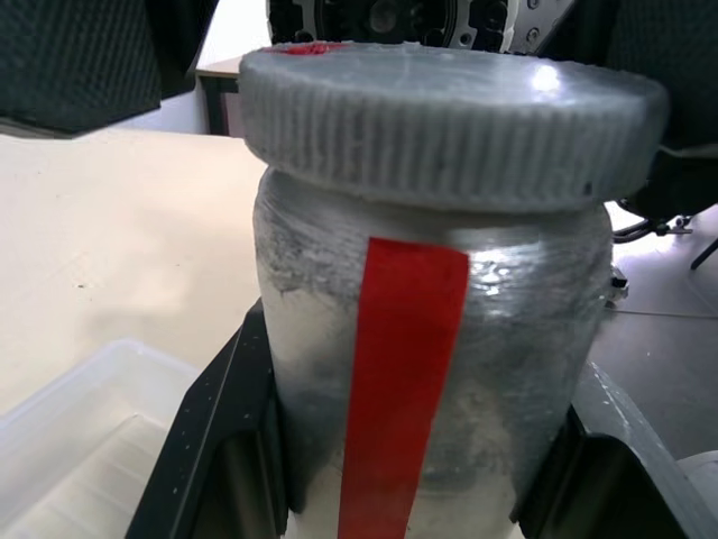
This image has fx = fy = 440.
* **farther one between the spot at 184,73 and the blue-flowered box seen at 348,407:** blue-flowered box not found
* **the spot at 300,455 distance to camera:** 0.063 metres
